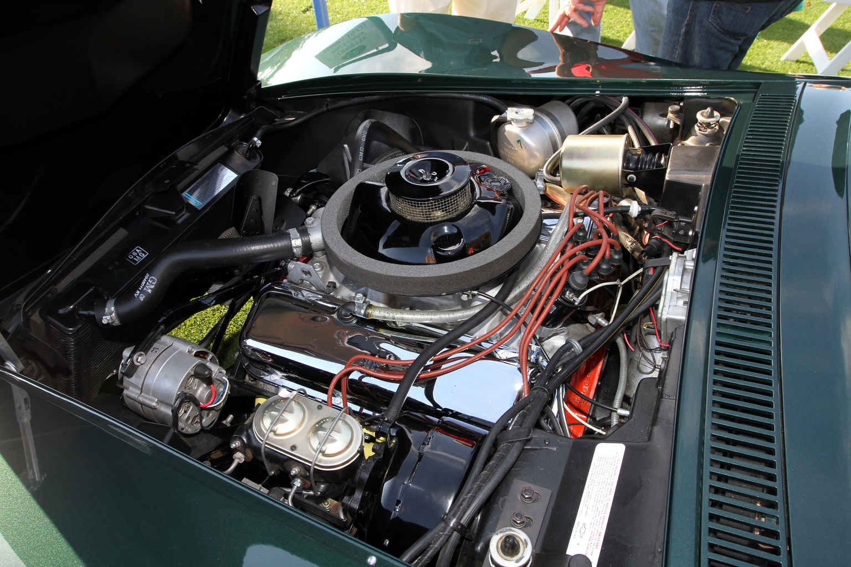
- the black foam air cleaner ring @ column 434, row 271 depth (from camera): 4.0 feet
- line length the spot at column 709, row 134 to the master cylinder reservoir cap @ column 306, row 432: 3.2 feet
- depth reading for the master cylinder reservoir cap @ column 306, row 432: 3.8 feet
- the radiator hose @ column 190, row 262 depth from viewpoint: 4.3 feet
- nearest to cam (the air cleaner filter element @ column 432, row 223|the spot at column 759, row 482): the spot at column 759, row 482
